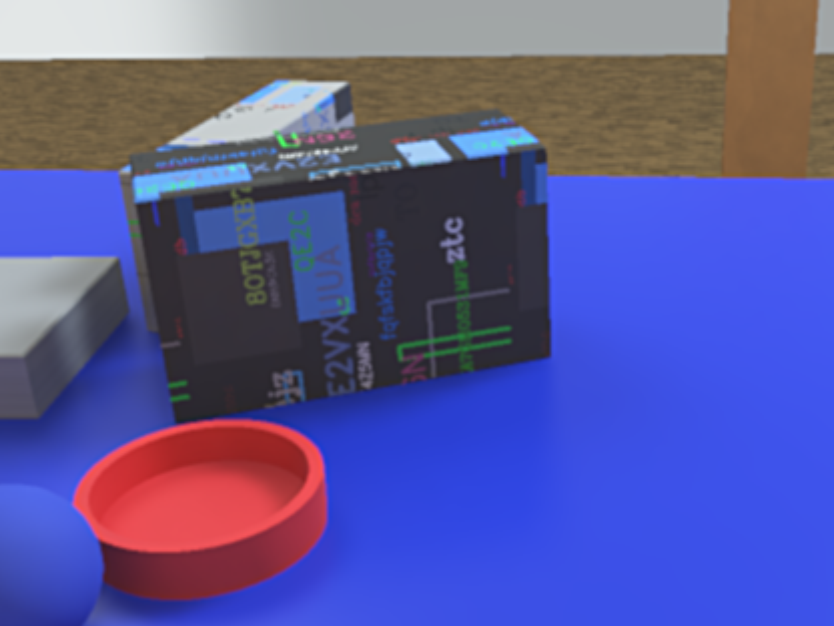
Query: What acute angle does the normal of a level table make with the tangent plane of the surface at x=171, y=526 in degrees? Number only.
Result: 90
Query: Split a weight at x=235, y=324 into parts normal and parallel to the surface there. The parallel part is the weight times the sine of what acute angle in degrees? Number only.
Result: 90
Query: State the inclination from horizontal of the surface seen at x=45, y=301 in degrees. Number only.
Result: 0
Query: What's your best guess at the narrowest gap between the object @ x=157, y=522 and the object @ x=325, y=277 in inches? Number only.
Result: 1.1
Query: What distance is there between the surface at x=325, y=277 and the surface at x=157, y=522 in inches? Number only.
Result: 3.6
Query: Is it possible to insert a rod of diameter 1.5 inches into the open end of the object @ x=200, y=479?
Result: Yes
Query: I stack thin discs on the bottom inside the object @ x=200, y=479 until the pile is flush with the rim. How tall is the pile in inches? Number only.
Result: 0.4
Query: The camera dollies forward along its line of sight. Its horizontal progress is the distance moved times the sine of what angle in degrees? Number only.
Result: 66
